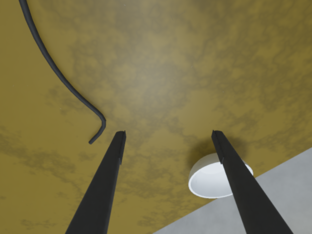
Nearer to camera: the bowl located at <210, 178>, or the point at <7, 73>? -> the point at <7, 73>
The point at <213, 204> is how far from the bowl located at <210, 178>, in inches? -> 11.3 inches
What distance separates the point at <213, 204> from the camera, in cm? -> 56.1 centimeters
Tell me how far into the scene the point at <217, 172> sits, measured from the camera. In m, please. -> 0.333 meters
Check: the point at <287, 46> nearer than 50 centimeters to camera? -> yep
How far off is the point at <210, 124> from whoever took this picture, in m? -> 0.266 meters
